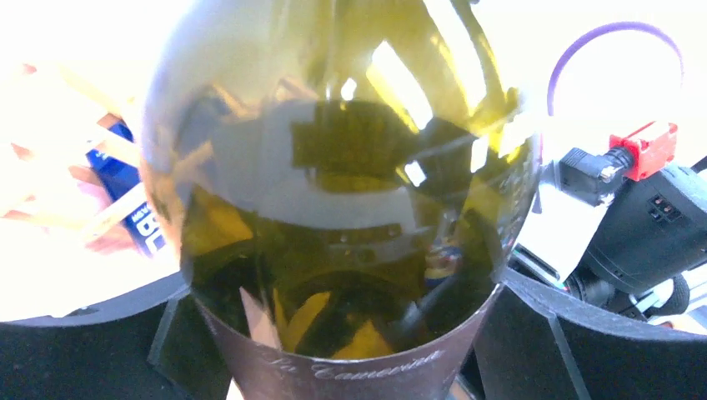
Not the pixel distance, the real one: how far is the point at (109, 173) from the point at (411, 257)? In m, please.
0.545 m
How much extra distance from the camera does the point at (109, 173) have compared with the point at (662, 207)? In m, please.
0.297 m
Camera-to-point at (201, 115) range? In m, please.
0.060 m
The point at (411, 257) — depth? In m, please.
0.066 m
ok so the point at (622, 235) and the point at (528, 352), which one is further away from the camera in this shot
the point at (622, 235)
Determine the distance from the point at (201, 115) to the point at (662, 207). In m, please.
0.224 m
Find the distance between the point at (151, 263) and the camera. In m, please.
0.414 m
